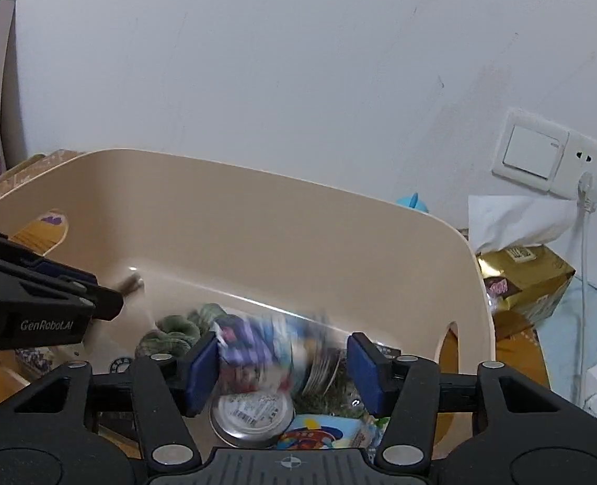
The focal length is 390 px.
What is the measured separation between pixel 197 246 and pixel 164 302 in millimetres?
55

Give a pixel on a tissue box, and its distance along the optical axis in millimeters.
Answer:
[524, 270], 304 millimeters

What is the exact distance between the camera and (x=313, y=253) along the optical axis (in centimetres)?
28.6

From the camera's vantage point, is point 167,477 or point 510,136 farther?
point 510,136

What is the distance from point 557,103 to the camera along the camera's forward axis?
0.38 meters

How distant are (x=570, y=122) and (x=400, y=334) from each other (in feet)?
1.18

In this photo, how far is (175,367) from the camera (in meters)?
0.10

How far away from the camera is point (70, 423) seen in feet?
0.19

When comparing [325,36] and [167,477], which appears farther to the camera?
[325,36]

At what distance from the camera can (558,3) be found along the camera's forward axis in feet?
1.04

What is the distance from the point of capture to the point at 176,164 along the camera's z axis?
285mm

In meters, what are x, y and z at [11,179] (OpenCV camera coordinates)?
(-0.442, -0.101, 0.479)

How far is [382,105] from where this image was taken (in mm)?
444

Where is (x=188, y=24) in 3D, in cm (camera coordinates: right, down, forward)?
(-14.2, -28.6, 43.9)

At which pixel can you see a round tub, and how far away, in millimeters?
[252, 412], 206 millimeters

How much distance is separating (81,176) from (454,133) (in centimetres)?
40.5

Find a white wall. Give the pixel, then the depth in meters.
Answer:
(294, 41), 0.426 meters

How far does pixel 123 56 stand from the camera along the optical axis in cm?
48.1

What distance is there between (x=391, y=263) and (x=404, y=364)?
17.7cm

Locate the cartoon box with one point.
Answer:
(263, 344)
